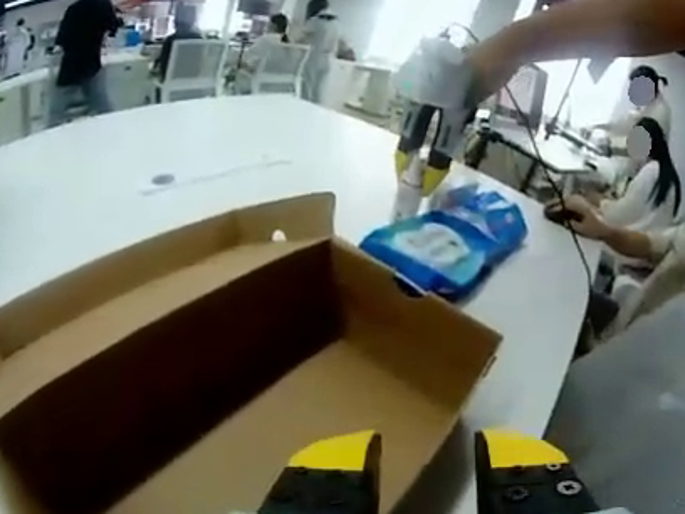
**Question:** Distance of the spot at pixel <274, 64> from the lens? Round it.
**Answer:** 109 in

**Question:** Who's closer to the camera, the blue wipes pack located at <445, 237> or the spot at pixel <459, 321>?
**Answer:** The spot at pixel <459, 321>

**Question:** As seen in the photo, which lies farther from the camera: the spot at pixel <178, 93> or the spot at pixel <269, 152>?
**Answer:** The spot at pixel <178, 93>

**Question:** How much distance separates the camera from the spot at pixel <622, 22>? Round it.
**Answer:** 8 in

